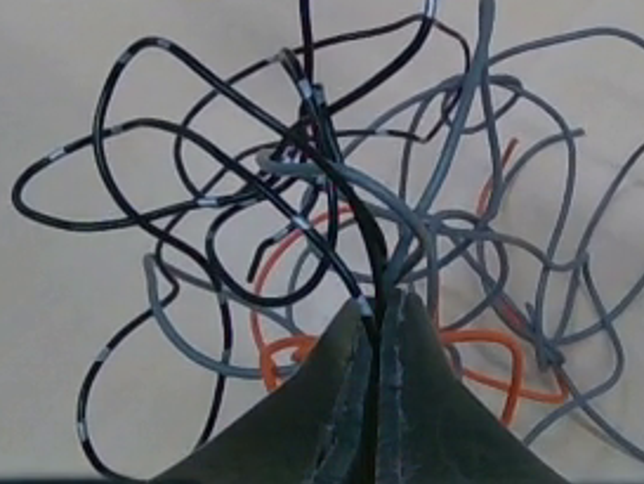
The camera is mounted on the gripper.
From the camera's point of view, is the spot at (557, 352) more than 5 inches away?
yes
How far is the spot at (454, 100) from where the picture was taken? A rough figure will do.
12 inches
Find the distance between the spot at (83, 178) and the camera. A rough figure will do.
13 inches
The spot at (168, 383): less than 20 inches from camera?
yes
